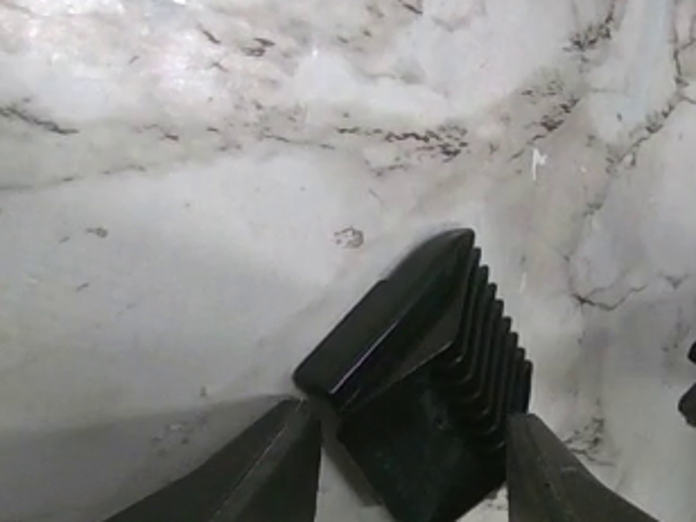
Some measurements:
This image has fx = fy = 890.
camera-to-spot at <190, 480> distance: 0.108 m
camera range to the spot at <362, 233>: 0.155 m
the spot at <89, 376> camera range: 0.127 m
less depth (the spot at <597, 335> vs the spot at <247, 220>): the spot at <247, 220>
